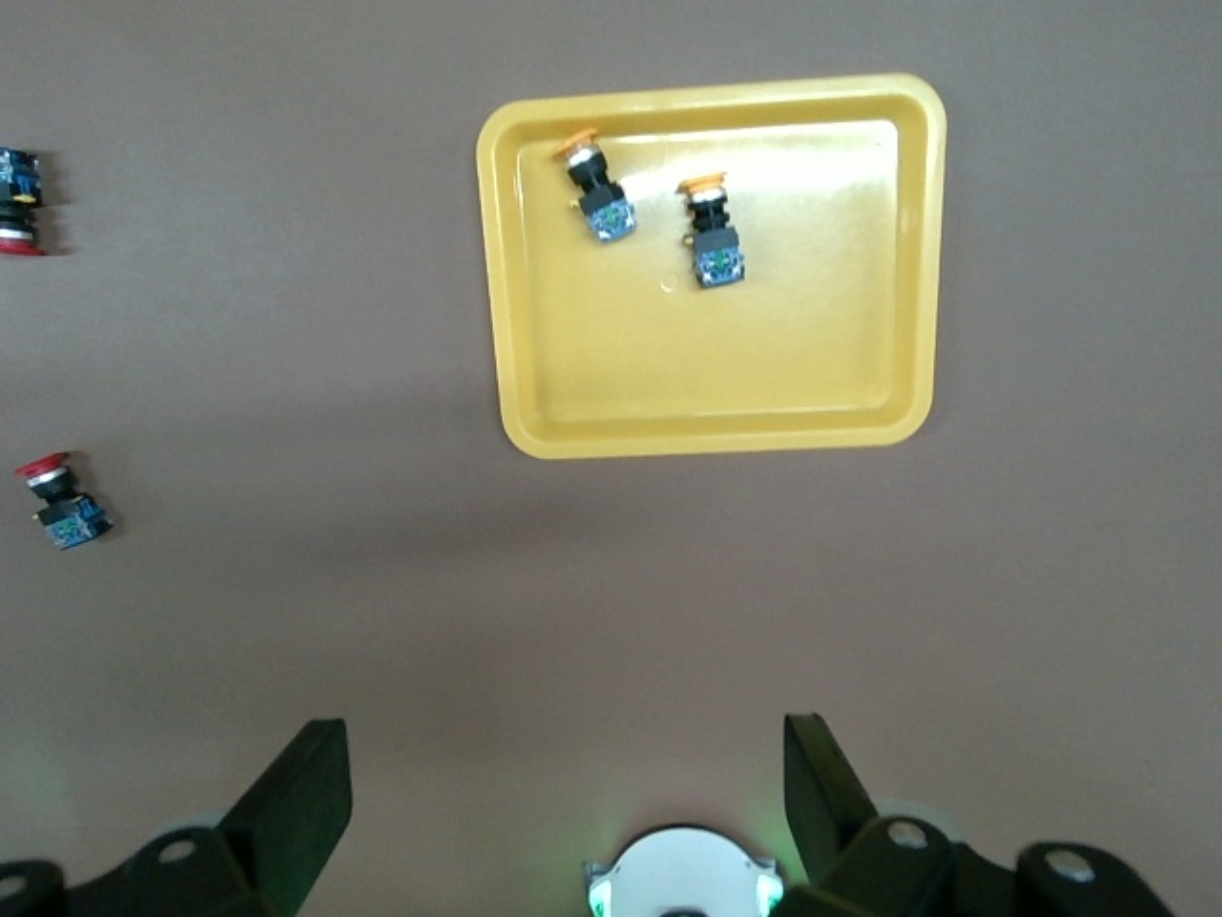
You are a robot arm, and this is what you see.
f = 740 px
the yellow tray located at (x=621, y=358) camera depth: 59.1 cm
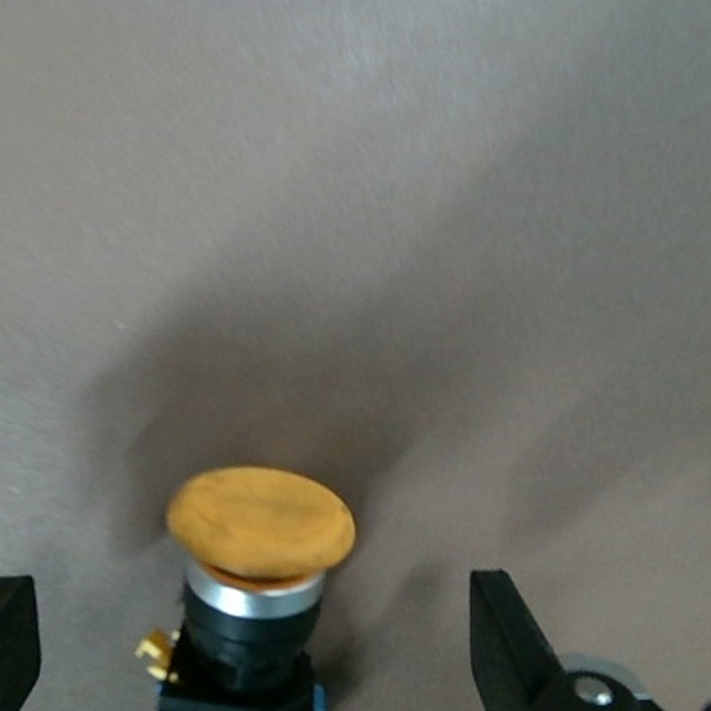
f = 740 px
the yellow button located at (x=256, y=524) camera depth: 14.5 cm
